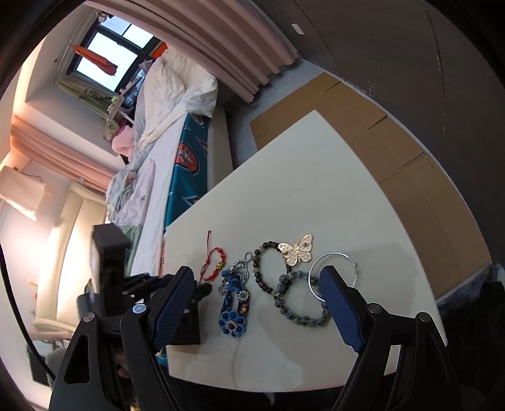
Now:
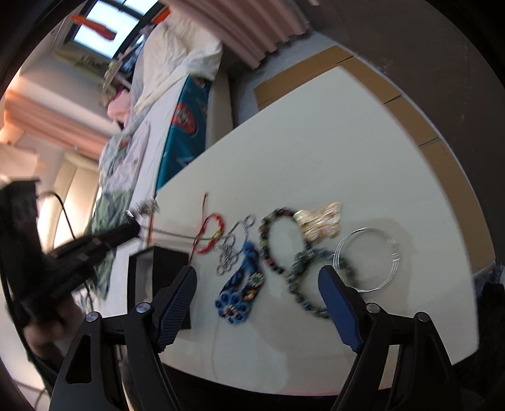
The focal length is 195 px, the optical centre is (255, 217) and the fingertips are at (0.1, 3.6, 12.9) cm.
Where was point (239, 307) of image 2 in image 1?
[237, 321]
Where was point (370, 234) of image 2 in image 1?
[336, 258]
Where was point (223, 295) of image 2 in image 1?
[224, 314]
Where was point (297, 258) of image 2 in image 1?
[280, 279]
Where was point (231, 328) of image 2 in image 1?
[234, 340]
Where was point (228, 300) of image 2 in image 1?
[228, 317]
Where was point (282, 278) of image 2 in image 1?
[270, 296]
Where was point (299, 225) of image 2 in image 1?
[282, 254]
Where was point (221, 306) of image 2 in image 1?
[223, 323]
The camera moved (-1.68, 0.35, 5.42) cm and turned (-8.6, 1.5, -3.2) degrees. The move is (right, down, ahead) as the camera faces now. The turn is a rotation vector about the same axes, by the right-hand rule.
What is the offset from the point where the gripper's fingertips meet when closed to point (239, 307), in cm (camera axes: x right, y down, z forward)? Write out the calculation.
Match in image 1: (237, 321)
Lens distortion: too large to triangulate
Depth: about 18.6 cm
Right of the camera: about -1.7 cm
Down from the camera: about 9.3 cm
Offset = (right, down, depth) - fingertips = (-1.7, 9.3, 18.6) - (0.1, 3.6, 12.9) = (-1.8, 5.7, 5.7) cm
Between the fingers? no
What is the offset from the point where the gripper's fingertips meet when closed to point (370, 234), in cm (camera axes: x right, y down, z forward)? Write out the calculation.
Match in image 1: (336, 258)
Lens distortion: too large to triangulate
Depth: about 13.8 cm
Right of the camera: about 9.3 cm
Down from the camera: about 1.3 cm
Offset = (right, down, depth) - fingertips = (9.3, 1.3, 13.8) - (0.1, 3.6, 12.9) = (9.2, -2.3, 0.9) cm
Between the fingers? no
